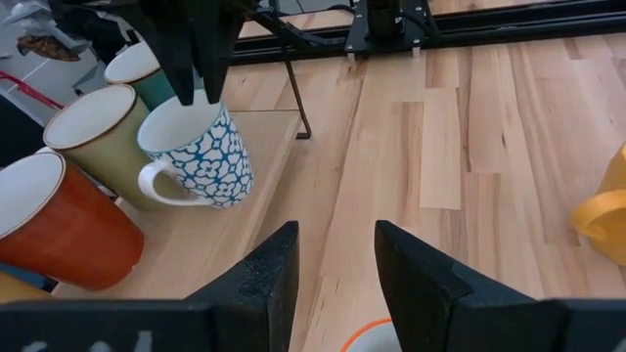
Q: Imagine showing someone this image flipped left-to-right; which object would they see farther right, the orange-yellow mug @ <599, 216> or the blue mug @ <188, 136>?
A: The blue mug.
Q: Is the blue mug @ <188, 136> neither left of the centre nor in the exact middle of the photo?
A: No.
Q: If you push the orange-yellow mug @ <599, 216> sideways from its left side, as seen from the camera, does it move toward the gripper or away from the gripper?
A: Away from the gripper.
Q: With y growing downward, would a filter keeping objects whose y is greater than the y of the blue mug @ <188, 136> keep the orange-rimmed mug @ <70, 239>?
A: Yes.
